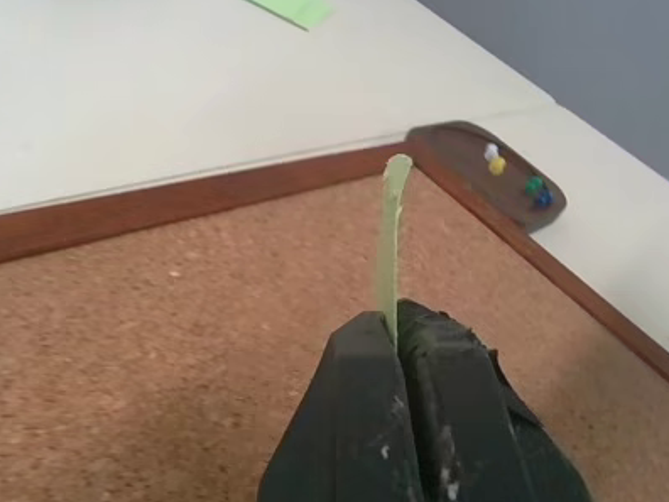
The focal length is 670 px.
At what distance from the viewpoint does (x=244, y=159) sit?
0.304 m

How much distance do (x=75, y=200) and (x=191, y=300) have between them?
5.2 cm

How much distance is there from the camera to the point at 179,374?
0.181m

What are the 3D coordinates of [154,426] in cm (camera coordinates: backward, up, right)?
(-16.6, -4.4, -4.5)

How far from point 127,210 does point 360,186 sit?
0.117 metres

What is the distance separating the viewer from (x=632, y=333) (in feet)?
0.991

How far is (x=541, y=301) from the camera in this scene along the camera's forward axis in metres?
0.293

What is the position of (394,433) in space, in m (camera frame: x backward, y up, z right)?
(-0.063, -0.018, 0.006)

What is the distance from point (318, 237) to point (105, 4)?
21.5 cm

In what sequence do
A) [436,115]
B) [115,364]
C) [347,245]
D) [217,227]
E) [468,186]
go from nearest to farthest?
[115,364], [217,227], [347,245], [468,186], [436,115]

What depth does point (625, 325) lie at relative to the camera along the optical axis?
30.5cm

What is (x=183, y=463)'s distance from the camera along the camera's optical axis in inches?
6.33

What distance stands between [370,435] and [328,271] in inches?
7.22

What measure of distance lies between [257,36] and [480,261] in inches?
8.98

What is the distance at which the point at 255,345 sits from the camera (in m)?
0.202

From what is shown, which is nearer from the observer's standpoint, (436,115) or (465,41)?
(436,115)

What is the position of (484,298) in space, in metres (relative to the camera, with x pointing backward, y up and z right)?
(-0.276, -0.020, 0.062)

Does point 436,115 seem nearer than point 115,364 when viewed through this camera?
No

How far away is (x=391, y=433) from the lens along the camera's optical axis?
6.3 cm

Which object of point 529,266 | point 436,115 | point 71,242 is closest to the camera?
point 71,242

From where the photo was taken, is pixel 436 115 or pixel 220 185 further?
pixel 436 115

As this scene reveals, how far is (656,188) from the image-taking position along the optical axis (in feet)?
1.746

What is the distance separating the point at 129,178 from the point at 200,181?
28 mm
